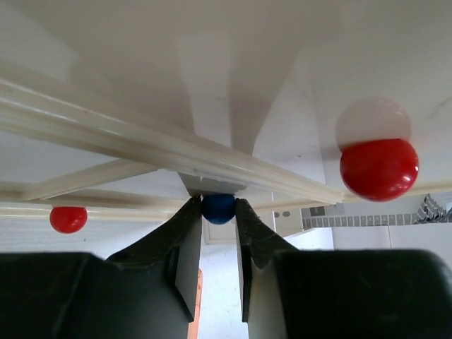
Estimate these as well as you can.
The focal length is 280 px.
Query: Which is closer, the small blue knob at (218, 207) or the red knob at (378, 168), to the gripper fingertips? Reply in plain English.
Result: The small blue knob is nearer.
